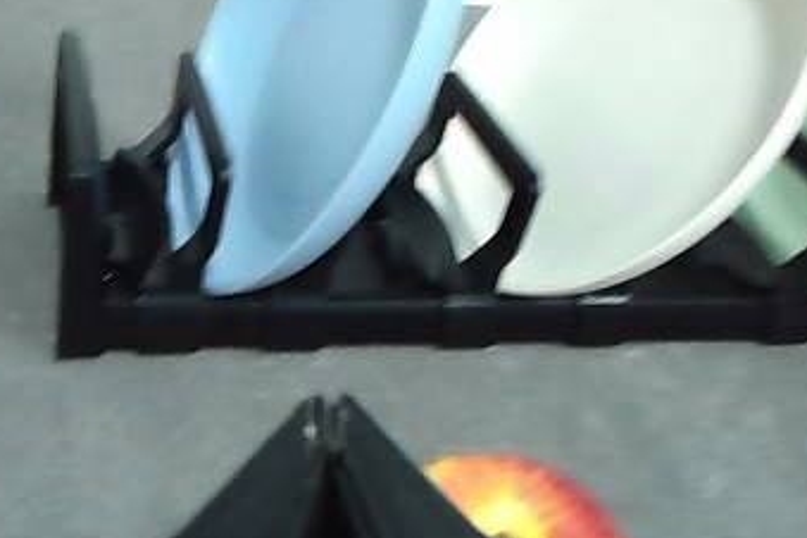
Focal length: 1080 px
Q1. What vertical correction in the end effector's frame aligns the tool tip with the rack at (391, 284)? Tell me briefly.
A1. Go 0.122 m down.

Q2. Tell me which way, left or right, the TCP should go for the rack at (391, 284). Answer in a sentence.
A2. To line up with the rack at (391, 284), the gripper must shift right.

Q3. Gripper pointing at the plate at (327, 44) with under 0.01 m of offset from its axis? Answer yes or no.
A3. No.

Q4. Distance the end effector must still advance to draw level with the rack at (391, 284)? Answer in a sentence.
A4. The axial distance from the jaws to the rack at (391, 284) is 0.322 m.

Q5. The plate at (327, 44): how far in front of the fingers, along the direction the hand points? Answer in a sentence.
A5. The along-axis distance from the fingertips to the plate at (327, 44) works out to 0.340 m.

